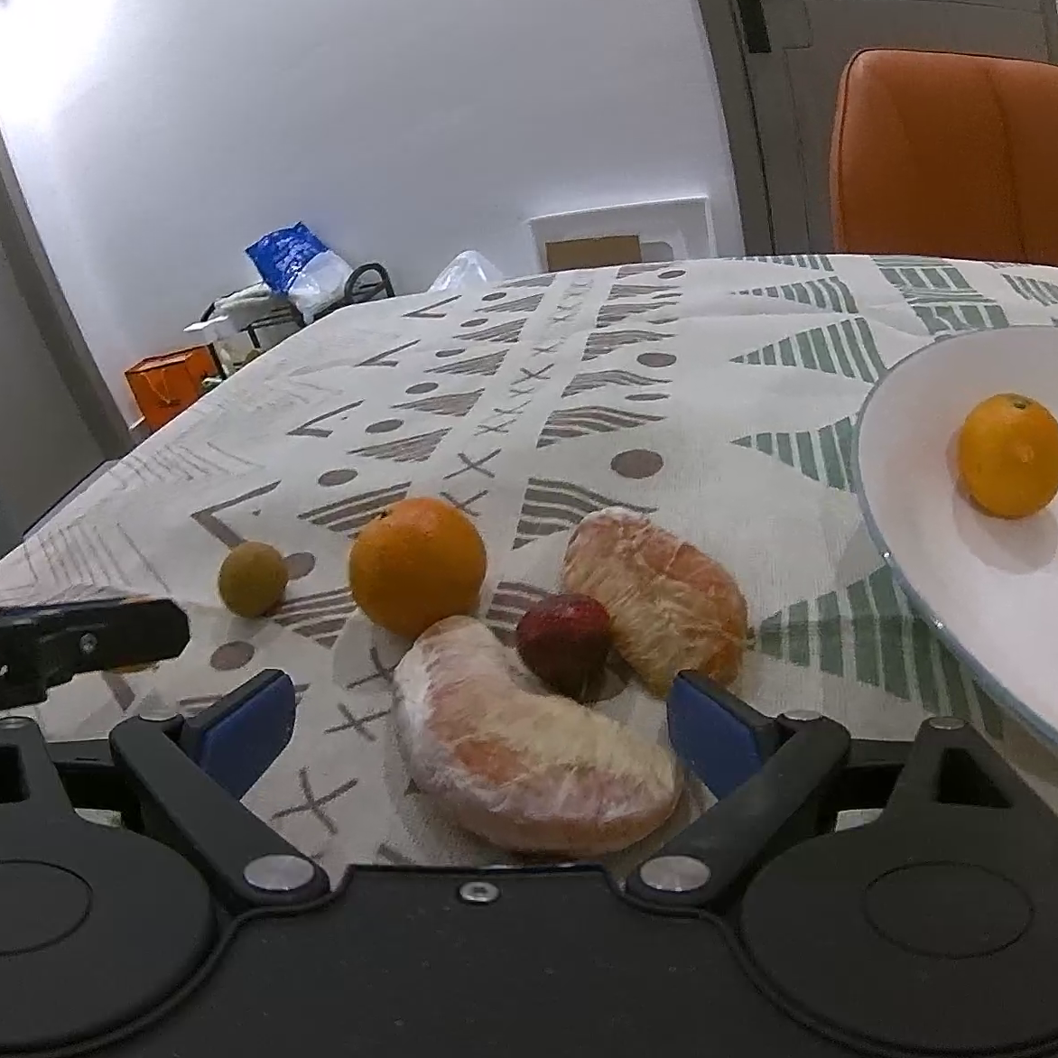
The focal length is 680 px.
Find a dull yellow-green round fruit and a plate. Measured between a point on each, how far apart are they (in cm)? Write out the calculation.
Dull yellow-green round fruit: pixel (253, 579), depth ≈ 22.8 cm
Plate: pixel (912, 572), depth ≈ 12.2 cm
Difference across the image ≈ 17.2 cm
Depth difference = 22.8 − 12.2 = 10.6 cm
Distance = √(difference across the image² + depth difference²) = √(17.2² + 10.6²) = 20.2 cm
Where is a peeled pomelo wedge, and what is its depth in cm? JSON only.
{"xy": [533, 762], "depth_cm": 13.7}
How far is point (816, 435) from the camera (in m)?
0.225
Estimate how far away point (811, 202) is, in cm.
130.8
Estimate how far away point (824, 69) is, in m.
1.102
